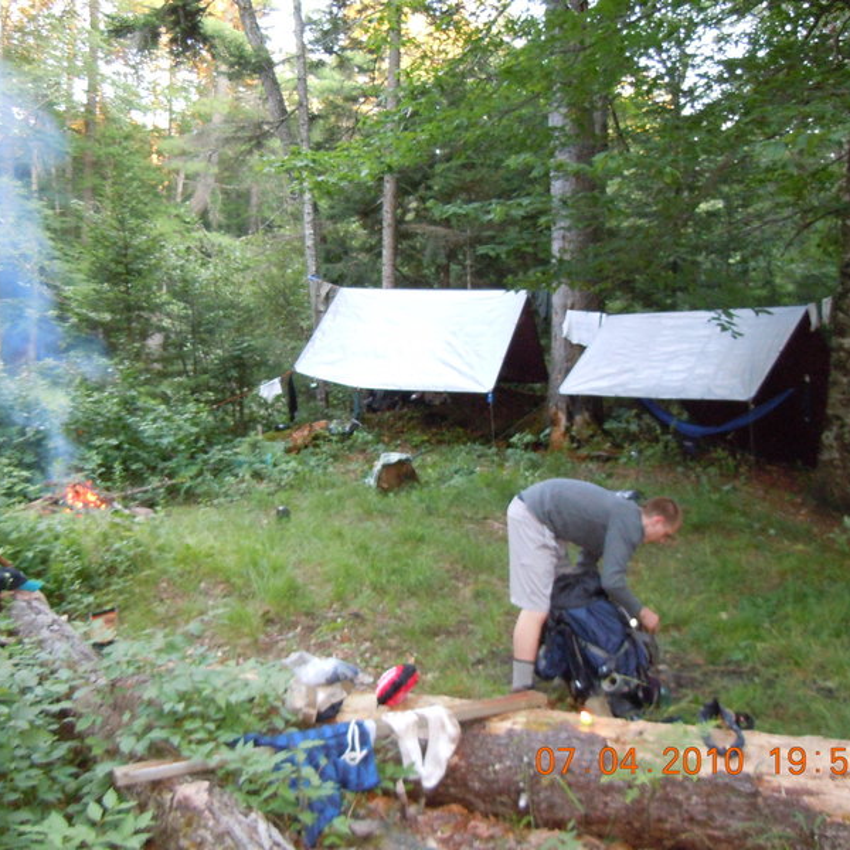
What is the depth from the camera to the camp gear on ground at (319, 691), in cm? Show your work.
Opposite edges: (289, 682), (359, 682)
Physical size parallel to the image plane ≈ 28.4 cm
Apparent size = 359 − 289 = 70 px
Focal length ≈ 670 px
Distance from the camera = focal length × physical size ÷ apparent size = 670 × 28.4 ÷ 70 = 271.8 cm
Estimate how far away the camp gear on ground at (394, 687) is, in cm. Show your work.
Opposite edges: (413, 663), (378, 706)
Physical size parallel to the image plane ≈ 22.2 cm
Apparent size = √((413 − 378)² + (706 − 663)²) = 55 px
Distance from the camera = focal length × physical size ÷ apparent size = 670 × 22.2 ÷ 55 = 270.4 cm
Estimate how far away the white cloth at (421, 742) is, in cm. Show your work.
Opposite edges: (395, 711), (431, 790)
Physical size parallel to the image plane ≈ 31.7 cm
Apparent size = √((431 − 395)² + (790 − 711)²) = 87 px
Distance from the camera = focal length × physical size ÷ apparent size = 670 × 31.7 ÷ 87 = 244.1 cm
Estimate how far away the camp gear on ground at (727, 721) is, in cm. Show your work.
Opposite edges: (698, 716), (745, 741)
Physical size parallel to the image plane ≈ 20.1 cm
Apparent size = √((745 − 698)² + (741 − 716)²) = 53 px
Distance from the camera = focal length × physical size ÷ apparent size = 670 × 20.1 ÷ 53 = 254.1 cm
